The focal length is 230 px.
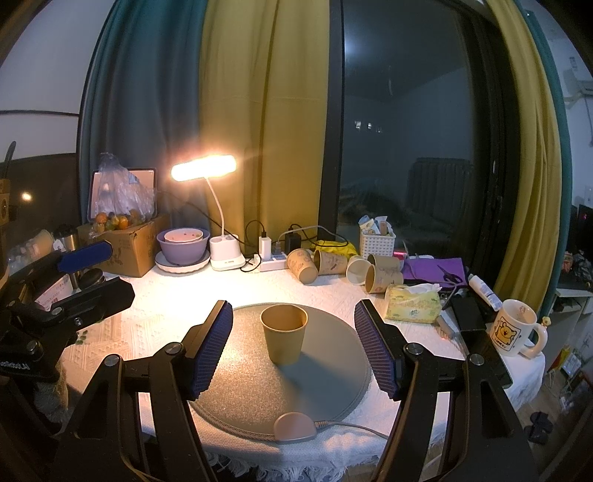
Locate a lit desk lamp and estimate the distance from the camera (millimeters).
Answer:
[203,168], 475 millimeters

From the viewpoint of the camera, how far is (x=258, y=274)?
628 millimetres

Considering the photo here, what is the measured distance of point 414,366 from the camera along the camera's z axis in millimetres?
63

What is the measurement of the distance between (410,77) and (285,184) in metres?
0.690

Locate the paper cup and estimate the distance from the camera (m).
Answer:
[284,333], 0.287 m

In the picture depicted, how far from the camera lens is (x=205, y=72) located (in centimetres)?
47.0

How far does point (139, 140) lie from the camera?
56.5cm

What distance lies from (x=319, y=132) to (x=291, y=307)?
47.3 centimetres

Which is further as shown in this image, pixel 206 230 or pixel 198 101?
pixel 206 230

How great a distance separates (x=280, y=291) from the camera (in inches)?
21.53

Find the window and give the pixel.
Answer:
(408, 148)

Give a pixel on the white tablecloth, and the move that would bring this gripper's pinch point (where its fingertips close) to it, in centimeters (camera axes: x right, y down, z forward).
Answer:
[159, 315], offset (-27.9, 11.5, 26.8)

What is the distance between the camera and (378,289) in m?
0.506

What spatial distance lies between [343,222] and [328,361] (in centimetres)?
53.0

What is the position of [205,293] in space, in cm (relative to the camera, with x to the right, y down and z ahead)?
(-21.0, 12.1, 50.5)

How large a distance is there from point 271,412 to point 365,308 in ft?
0.764

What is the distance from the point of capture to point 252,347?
0.351 meters

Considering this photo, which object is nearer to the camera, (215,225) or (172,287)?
(172,287)

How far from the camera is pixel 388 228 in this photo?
0.635 meters

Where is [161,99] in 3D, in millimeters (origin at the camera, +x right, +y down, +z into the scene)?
(-422, -457, 532)

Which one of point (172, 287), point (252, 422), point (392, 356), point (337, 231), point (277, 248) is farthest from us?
point (337, 231)
